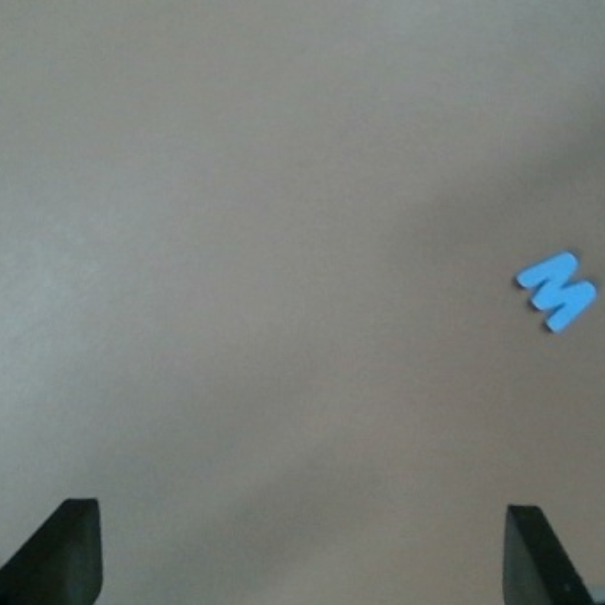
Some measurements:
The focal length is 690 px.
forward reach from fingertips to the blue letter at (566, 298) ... 20.8 centimetres.
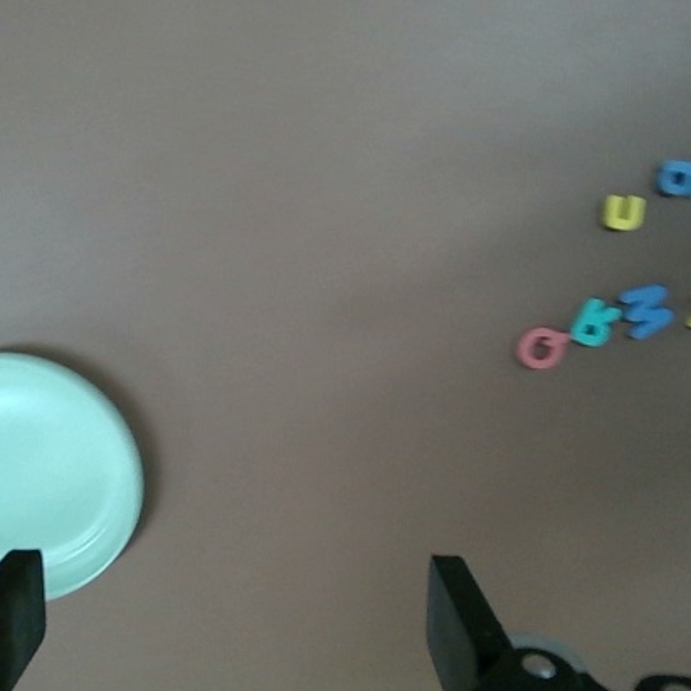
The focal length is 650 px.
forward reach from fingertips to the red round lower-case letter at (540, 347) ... 34.0 centimetres.
